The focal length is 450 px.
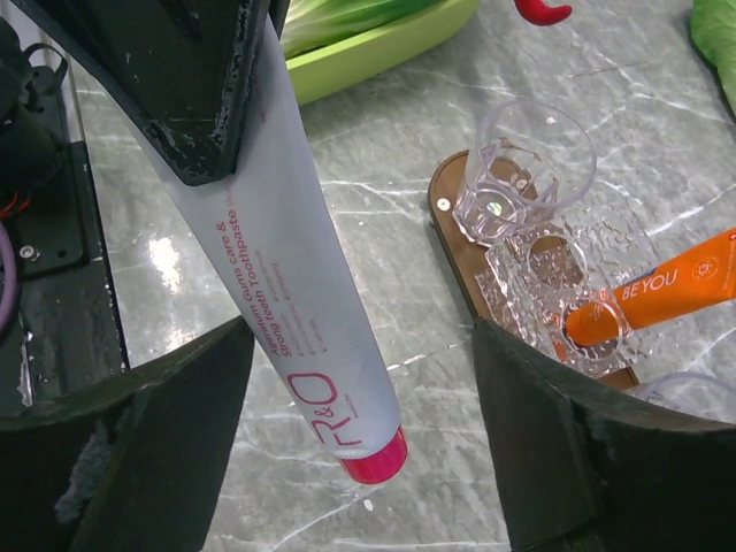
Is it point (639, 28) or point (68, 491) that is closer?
point (68, 491)

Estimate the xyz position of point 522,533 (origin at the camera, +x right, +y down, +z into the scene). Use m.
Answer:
(0.032, 0.056, 0.097)

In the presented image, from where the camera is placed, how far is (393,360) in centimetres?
35.6

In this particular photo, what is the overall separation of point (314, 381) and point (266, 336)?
20mm

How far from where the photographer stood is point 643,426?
6.2cm

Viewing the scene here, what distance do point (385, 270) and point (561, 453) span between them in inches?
12.14

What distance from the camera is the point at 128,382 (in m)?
0.09

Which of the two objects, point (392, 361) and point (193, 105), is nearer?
point (193, 105)

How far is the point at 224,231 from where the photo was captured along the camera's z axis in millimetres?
114

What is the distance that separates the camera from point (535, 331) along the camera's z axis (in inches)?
11.00

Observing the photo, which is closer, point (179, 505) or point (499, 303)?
point (179, 505)

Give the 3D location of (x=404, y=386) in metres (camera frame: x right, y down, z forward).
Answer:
(0.021, 0.088, 0.350)

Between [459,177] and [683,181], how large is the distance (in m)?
0.25

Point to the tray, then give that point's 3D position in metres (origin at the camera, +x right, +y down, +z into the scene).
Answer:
(451, 230), at (0.061, -0.035, 0.372)

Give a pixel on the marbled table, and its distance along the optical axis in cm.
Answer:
[380, 194], 40.7 cm

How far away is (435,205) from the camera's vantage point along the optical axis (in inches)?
14.91

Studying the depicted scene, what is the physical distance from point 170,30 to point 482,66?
45.5cm

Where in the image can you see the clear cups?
[523, 161]

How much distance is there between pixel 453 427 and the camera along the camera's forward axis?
0.34 m

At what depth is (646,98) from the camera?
0.49 meters
